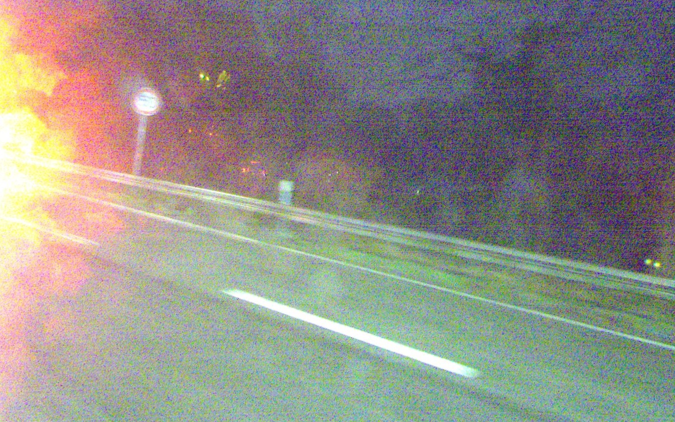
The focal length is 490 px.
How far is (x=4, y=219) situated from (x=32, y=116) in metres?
19.4

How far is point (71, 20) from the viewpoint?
2617 cm

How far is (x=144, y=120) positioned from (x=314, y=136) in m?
5.28

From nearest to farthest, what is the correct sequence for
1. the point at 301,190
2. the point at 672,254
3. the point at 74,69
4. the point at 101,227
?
the point at 101,227
the point at 672,254
the point at 301,190
the point at 74,69

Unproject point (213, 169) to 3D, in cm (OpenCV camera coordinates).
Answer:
(-510, -166, 2132)

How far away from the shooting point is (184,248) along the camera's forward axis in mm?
8776

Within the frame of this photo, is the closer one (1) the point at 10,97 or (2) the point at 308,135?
(2) the point at 308,135

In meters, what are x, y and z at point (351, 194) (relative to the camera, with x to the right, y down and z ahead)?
(0.42, -0.45, 14.44)

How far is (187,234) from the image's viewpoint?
10.6m

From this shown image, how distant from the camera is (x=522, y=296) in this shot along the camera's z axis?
25.5 ft

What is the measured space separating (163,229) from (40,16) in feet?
73.6

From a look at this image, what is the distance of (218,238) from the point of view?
1101 cm

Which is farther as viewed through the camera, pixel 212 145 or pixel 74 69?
pixel 74 69

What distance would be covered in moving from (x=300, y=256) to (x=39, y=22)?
24.0 meters

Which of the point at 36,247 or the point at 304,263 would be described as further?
the point at 304,263

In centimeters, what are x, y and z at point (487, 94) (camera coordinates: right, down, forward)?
(523, -391, 1663)

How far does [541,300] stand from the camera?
7.54m

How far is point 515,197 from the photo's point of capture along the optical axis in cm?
1662

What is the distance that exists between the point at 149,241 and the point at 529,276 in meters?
7.22

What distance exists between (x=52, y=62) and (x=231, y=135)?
33.9ft

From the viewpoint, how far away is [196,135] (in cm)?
2129

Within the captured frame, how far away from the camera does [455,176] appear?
21.8 metres

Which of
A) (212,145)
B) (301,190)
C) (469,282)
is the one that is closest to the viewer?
(469,282)
